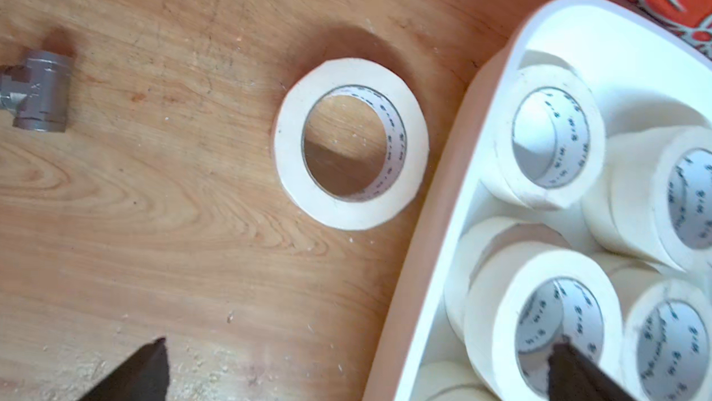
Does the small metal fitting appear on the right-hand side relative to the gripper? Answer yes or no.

No.

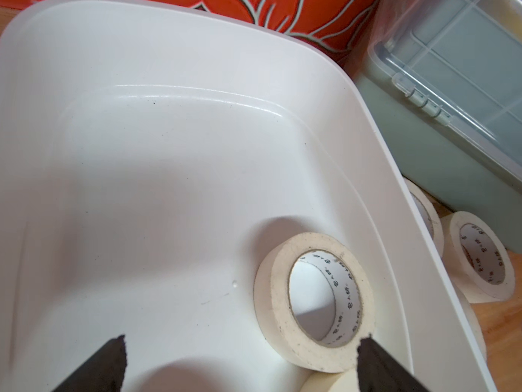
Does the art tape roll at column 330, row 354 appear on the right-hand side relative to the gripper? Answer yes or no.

Yes.

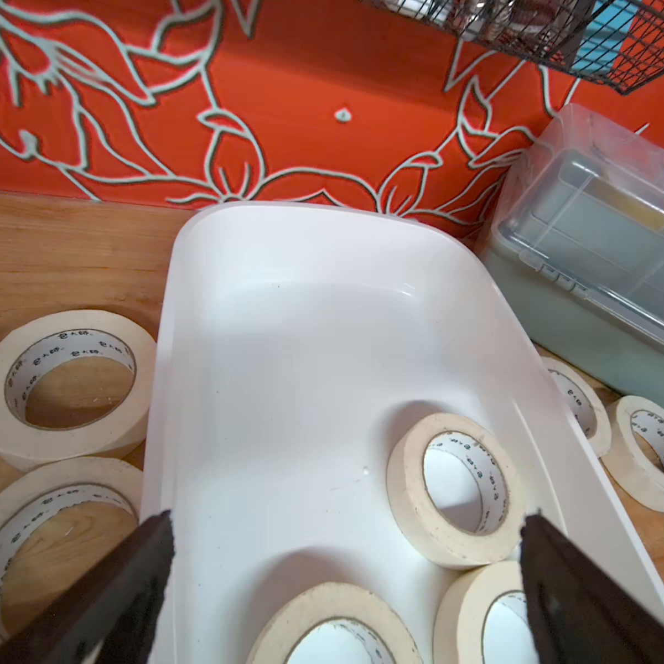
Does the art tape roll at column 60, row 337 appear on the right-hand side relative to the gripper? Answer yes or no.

No.

